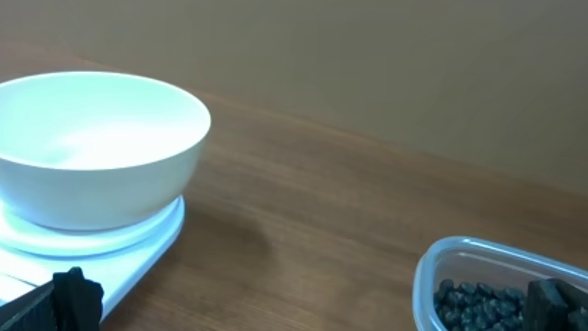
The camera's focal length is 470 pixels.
From the camera's point of view, is the spot at pixel (414, 218) more than 1m away?
no
Does the spot at pixel (190, 166) lie beyond 0.7m of the camera?
no
The spot at pixel (143, 50) — depth?
0.693m
Please give distance of the spot at pixel (414, 218) from the spot at pixel (143, 50).
0.468m
Let me know the depth of the spot at pixel (259, 108).
0.662m
Order the spot at pixel (286, 109) and the spot at pixel (427, 288) by distance to the camera: which is closest?
the spot at pixel (427, 288)
So how far away from us is the spot at pixel (381, 35) in this picture?
0.576m
